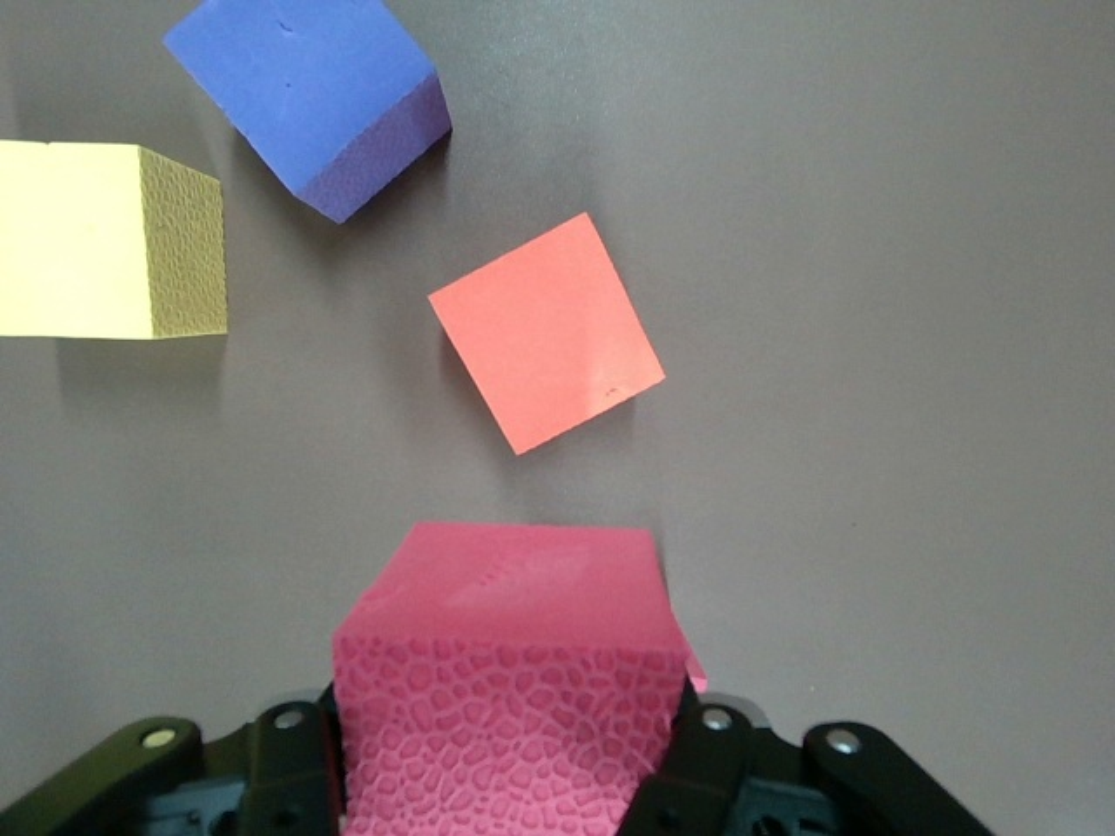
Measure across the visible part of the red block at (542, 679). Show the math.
True size ~ 5.9 cm
Edge pixels: (335, 679), (683, 679)
Size in pixels = 683 - 335 = 348 px
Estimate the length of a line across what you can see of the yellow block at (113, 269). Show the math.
True size ~ 5.9 cm
Edge pixels: (113, 145), (113, 337)
Size in pixels = 337 - 145 = 192 px
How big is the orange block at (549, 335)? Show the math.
True size ~ 6.1 cm
Edge pixels: (507, 255), (592, 415)
Size in pixels = sqrt((592 - 507)**2 + (415 - 255)**2) = 181 px
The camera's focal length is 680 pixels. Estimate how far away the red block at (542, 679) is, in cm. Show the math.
Distance = focal length * true size / size in pixels = 680 * 5.9 / 348 = 11.5 cm
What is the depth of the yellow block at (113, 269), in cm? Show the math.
Distance = focal length * true size / size in pixels = 680 * 5.9 / 192 = 20.9 cm
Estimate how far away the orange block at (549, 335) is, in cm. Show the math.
Distance = focal length * true size / size in pixels = 680 * 6.1 / 181 = 22.9 cm
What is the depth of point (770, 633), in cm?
31.6
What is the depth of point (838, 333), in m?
0.295
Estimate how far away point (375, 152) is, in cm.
23.3
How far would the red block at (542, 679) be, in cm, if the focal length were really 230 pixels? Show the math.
Distance = focal length * true size / size in pixels = 230 * 5.9 / 348 = 3.9 cm
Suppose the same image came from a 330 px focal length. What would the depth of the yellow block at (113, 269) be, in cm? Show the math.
Distance = focal length * true size / size in pixels = 330 * 5.9 / 192 = 10.1 cm
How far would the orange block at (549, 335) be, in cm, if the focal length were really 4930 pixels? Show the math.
Distance = focal length * true size / size in pixels = 4930 * 6.1 / 181 = 166.1 cm
